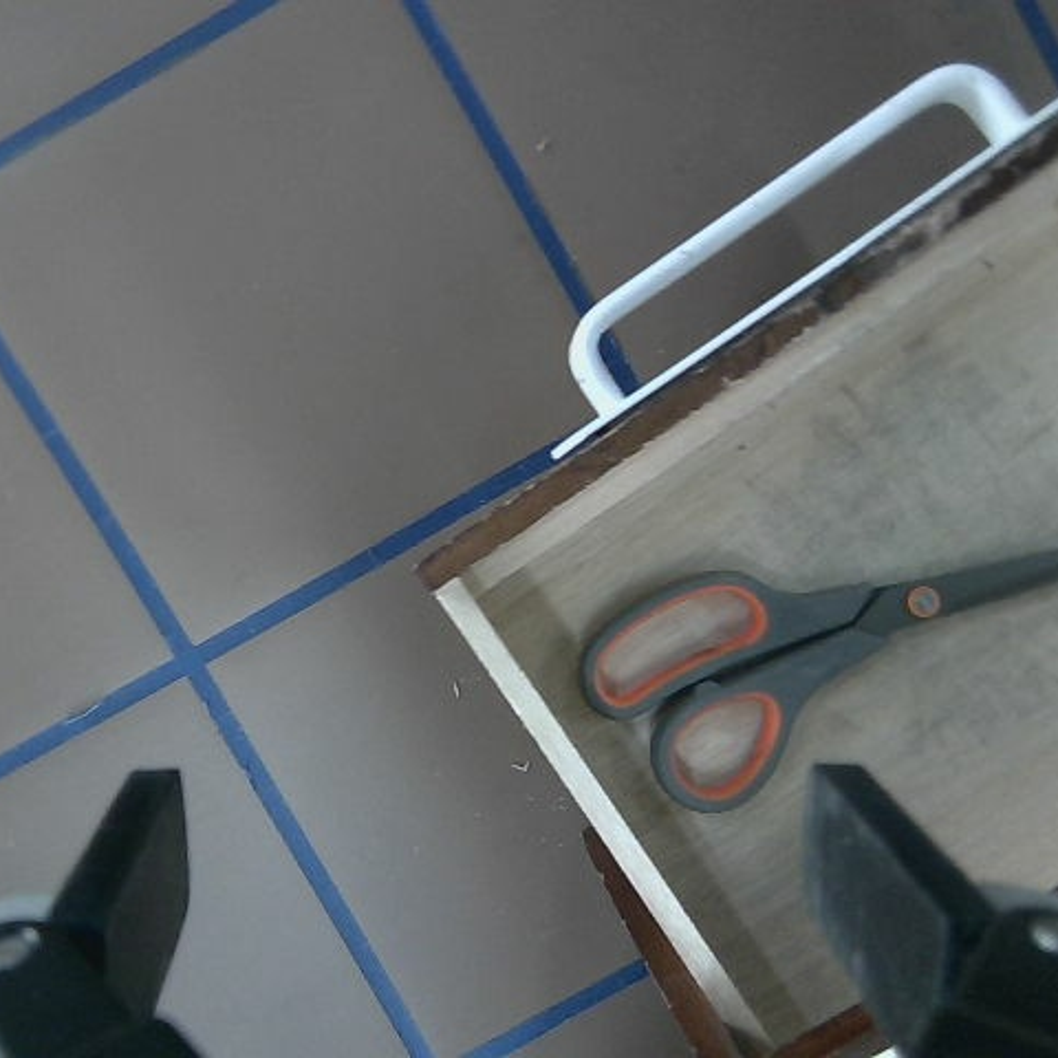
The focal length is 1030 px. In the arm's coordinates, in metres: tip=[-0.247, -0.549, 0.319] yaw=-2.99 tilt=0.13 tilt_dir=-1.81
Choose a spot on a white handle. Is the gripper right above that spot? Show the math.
White handle: pixel (964, 87)
Going straight down, the gripper lands at: (444, 610)
Error right in the picture ≈ 0.166 m
Error up in the picture ≈ 0.161 m
Picture right, in the arm's axes = (cos(yaw), sin(yaw)) = (cos(-2.99), sin(-2.99)) = (-0.989, -0.151)
Picture up, in the arm's axes = (-sin(yaw), cos(yaw)) = (0.151, -0.989)
Move = error right · picture right + error up · picture up = 0.166 · (-0.989, -0.151) + 0.161 · (0.151, -0.989) = (-0.140, -0.184) m
Target = tip + move = (-0.247, -0.549) + (-0.140, -0.184) = (-0.387, -0.733) m
Distance to move = √((-0.140)² + (-0.184)²) = 0.231 m
Lined up (within 0.02 m)? 0.231 ≥ 0.02, so no
